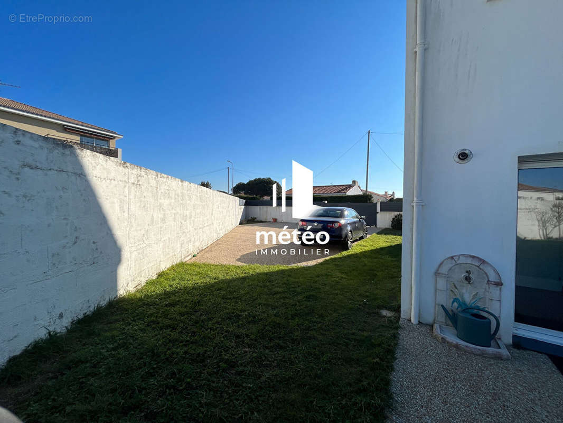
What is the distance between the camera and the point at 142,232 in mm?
3744

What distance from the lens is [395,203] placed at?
566 inches

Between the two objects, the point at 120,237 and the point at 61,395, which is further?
the point at 120,237

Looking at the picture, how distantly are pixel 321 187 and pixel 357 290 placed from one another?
89.0 feet

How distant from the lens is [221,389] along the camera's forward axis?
1.71m

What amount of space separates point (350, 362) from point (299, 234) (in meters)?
5.43

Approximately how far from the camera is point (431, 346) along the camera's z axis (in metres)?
2.29

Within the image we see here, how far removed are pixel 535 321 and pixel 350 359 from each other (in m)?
2.27

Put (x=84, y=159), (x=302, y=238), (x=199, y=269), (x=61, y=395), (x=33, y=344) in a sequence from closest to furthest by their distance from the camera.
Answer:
(x=61, y=395) < (x=33, y=344) < (x=84, y=159) < (x=199, y=269) < (x=302, y=238)

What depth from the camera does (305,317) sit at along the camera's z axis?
9.31 ft

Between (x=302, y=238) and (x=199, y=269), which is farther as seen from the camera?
(x=302, y=238)

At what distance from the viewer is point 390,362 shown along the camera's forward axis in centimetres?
202

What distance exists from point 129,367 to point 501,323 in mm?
3668

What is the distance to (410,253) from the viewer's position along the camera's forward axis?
277cm

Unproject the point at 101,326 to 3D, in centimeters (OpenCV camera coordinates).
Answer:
(-204, 130, 251)

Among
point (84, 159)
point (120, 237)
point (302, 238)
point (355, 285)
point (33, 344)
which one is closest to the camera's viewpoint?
point (33, 344)

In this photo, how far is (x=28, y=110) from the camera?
14477 mm

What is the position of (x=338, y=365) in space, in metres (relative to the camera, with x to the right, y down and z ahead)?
(0.51, 1.37, 1.98)

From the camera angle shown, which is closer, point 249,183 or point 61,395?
point 61,395

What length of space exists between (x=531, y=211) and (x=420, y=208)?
1.44 metres

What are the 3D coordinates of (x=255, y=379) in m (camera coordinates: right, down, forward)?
(-0.21, 1.38, 1.82)

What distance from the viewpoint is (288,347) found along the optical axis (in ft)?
7.32

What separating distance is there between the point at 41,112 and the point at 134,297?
67.7 ft
